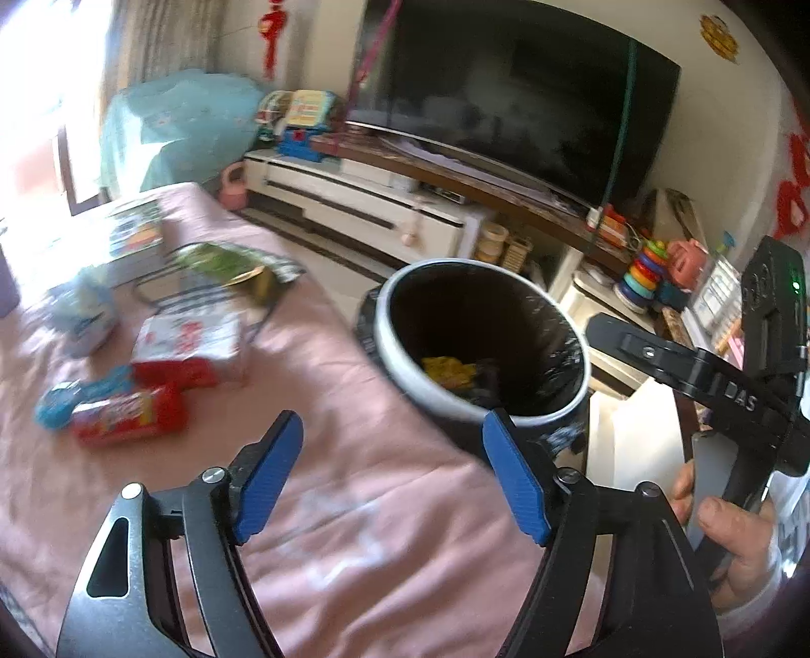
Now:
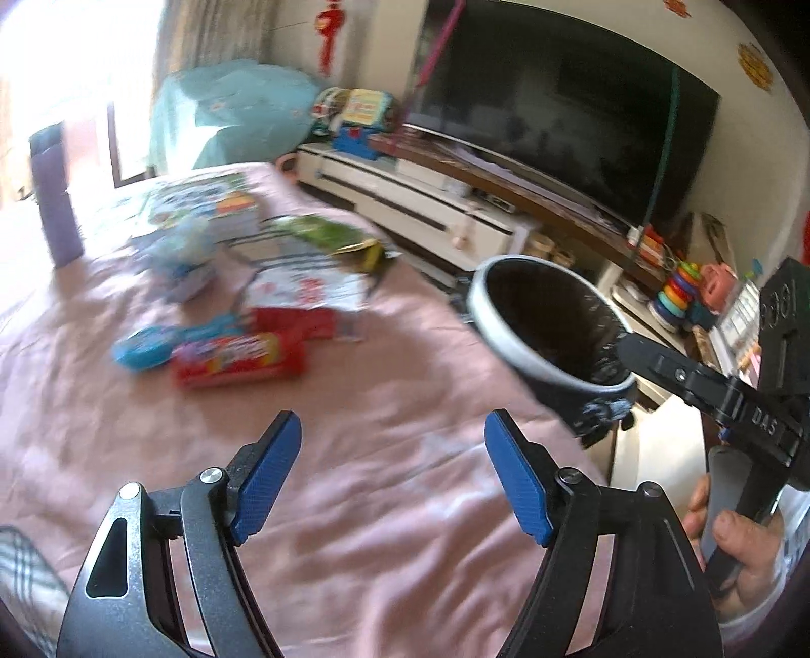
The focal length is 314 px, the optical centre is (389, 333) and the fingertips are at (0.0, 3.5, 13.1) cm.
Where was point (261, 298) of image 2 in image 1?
[143, 350]
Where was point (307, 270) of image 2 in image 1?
[197, 308]
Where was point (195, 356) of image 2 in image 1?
[87, 417]
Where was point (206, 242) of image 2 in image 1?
[99, 293]
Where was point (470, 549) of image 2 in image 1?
[360, 614]
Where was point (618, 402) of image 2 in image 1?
[562, 431]
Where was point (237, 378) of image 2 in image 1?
[124, 437]
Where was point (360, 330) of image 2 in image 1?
[237, 376]
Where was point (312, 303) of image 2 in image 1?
[187, 352]
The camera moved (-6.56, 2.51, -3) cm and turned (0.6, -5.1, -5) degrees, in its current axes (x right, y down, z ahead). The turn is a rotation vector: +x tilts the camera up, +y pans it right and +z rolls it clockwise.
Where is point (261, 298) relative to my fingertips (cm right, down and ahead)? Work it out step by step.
In image 1: (143, 350)
Lens distortion: too large to triangulate
Estimated depth ≈ 21.4 cm
Right of the camera ≈ -9.3 cm
Down from the camera ≈ -2.5 cm
From the fingertips = (right, down, depth) − fingertips = (-9.3, -2.5, 21.4) − (0.0, 3.5, 13.1) = (-9.3, -6.0, 8.3) cm
If I closed now, would that point be between the fingertips? no
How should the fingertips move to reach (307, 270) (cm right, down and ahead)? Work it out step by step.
In image 1: (197, 308)
Lens distortion: too large to triangulate
Estimated depth ≈ 29.2 cm
Right of the camera ≈ -8.0 cm
Down from the camera ≈ -6.1 cm
From the fingertips = (right, down, depth) − fingertips = (-8.0, -6.1, 29.2) − (0.0, 3.5, 13.1) = (-8.0, -9.6, 16.1) cm
If I closed now, would that point be between the fingertips? no
